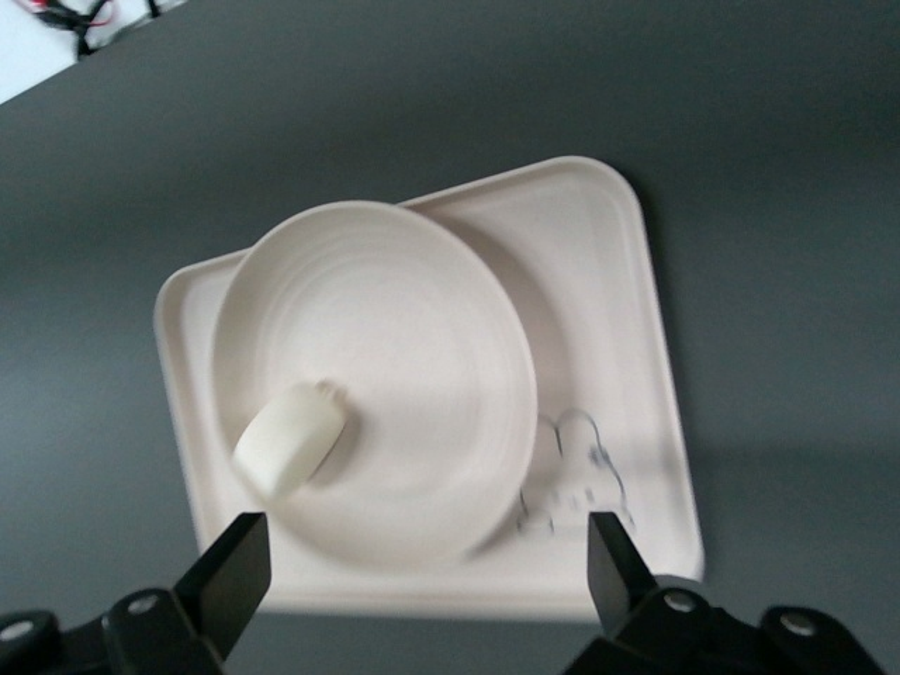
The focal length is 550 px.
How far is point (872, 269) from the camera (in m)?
0.224
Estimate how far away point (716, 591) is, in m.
0.257
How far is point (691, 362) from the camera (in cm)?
25.2
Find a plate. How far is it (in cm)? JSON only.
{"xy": [357, 296], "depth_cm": 30.7}
